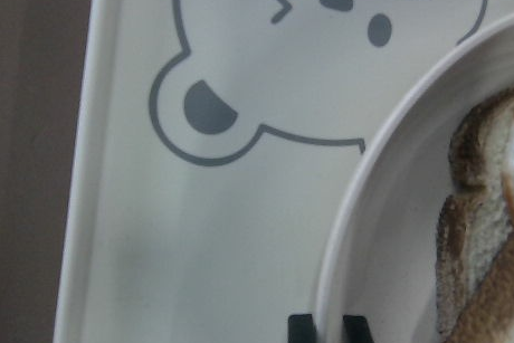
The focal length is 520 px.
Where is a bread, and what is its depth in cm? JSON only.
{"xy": [475, 224], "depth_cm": 16.7}
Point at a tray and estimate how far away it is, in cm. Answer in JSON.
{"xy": [264, 25], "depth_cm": 15.9}
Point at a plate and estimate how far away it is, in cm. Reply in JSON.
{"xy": [378, 276], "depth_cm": 17.4}
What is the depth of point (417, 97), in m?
0.167
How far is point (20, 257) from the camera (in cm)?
14.7
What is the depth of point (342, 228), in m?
0.163
